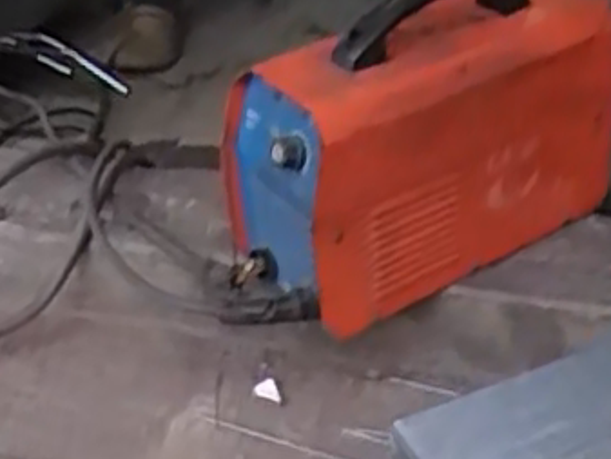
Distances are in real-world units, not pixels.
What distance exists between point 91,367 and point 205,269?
17.4 cm

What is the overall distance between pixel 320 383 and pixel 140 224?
0.227 meters

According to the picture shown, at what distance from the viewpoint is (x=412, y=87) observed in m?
0.846

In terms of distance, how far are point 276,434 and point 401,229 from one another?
0.226 metres

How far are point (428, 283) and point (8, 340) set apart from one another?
16.92 inches

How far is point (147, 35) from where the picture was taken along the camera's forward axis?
88.11 inches

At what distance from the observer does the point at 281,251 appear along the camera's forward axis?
92.2 centimetres

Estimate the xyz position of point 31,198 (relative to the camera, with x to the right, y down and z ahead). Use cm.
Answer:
(-27.5, -3.0, 111.9)

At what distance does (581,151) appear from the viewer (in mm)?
937

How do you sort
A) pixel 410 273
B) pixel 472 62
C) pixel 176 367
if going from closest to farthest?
pixel 472 62, pixel 410 273, pixel 176 367

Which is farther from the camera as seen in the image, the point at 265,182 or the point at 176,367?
the point at 176,367

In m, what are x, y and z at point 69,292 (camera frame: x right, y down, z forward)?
(-0.236, 0.064, 1.109)

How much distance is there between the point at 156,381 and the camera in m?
1.048

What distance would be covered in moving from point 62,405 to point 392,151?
43.1cm

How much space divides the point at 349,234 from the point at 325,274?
0.142 ft

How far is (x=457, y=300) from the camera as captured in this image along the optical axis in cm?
94.5

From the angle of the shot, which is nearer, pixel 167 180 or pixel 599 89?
pixel 599 89

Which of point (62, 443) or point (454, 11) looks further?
point (62, 443)

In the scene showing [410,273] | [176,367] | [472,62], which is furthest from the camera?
[176,367]

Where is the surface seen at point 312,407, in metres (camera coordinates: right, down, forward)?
(0.007, 0.163, 0.993)

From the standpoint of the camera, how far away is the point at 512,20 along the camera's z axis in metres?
0.892

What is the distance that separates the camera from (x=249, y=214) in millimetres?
945

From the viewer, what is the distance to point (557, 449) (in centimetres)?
54.8
